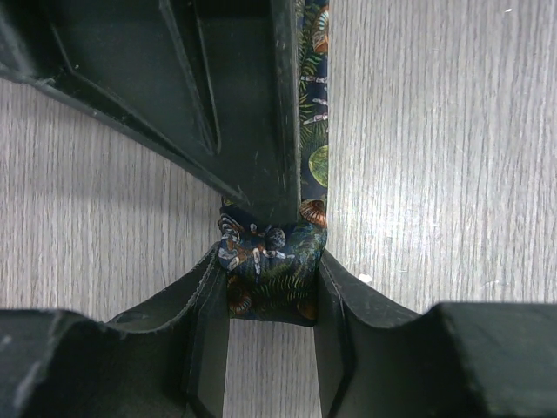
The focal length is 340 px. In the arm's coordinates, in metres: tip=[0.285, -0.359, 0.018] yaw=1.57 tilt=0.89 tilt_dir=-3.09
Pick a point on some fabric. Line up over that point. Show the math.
Fabric: at (270, 261)
Where the gripper would land: (271, 252)
Error right in the image: about 0.003 m
Error up in the image: about 0.001 m
Image right, in the arm's axes = (cos(yaw), sin(yaw)) = (cos(1.57), sin(1.57)) = (0.001, 1.000)
Image up, in the arm's axes = (-sin(yaw), cos(yaw)) = (-1.000, 0.001)
Move = error right * image right + error up * image up = 0.003 * (0.001, 1.000) + 0.001 * (-1.000, 0.001) = (-0.001, 0.003) m
Target = tip + move = (0.285, -0.359) + (-0.001, 0.003) = (0.284, -0.356) m
Length of the move = sqrt((-0.001)^2 + 0.003^2) = 0.003 m
Lined up already (within 0.02 m)? 0.003 < 0.02, so yes
